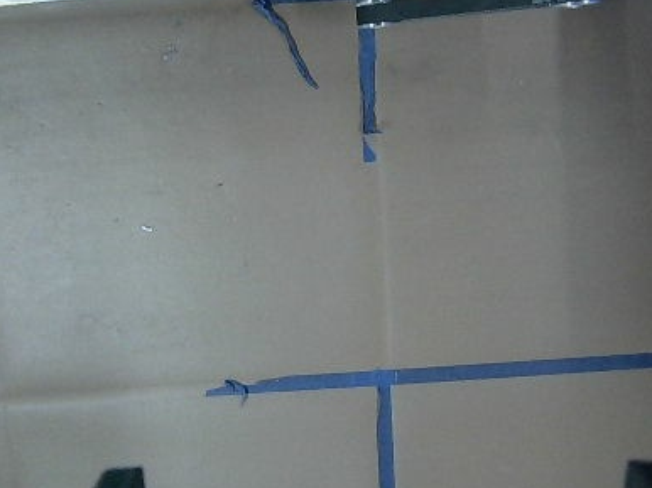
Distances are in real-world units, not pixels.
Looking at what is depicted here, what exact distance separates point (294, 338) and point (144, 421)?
111 mm

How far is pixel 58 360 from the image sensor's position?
501mm

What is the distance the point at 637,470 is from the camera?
0.143 meters

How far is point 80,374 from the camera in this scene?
1.650 feet

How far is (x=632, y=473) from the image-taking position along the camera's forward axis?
0.146 metres

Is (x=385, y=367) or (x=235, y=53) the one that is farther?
(x=385, y=367)

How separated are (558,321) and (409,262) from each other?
0.101 metres

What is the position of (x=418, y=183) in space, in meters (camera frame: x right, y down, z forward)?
(0.056, -0.037, 0.478)

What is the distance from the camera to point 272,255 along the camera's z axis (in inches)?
19.19

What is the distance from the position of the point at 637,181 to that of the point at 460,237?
0.113 metres

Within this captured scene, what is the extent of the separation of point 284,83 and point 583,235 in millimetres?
206

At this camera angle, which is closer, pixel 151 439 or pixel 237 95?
pixel 237 95

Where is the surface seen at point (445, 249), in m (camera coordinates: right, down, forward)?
(0.074, 0.003, 0.487)

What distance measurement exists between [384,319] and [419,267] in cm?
4.0

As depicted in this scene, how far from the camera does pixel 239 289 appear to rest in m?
0.492

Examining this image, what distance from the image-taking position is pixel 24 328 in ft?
1.628

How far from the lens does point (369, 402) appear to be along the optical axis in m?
0.509

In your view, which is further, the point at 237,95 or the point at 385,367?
the point at 385,367

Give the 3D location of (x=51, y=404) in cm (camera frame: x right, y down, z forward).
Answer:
(-17.5, 10.2, 50.7)

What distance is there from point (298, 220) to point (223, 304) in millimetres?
71

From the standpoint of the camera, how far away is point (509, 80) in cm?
46.5
